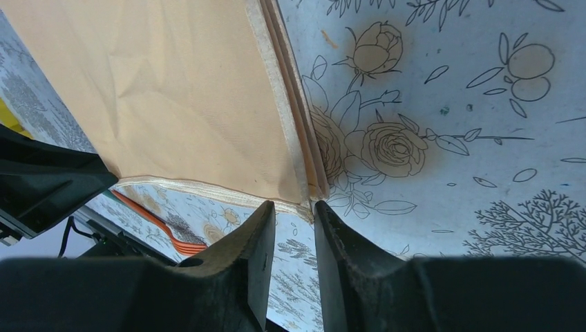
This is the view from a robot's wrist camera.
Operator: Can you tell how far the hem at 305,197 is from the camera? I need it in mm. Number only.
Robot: 159
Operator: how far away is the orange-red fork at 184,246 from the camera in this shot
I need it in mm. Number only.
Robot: 307
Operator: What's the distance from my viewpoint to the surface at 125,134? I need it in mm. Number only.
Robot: 243
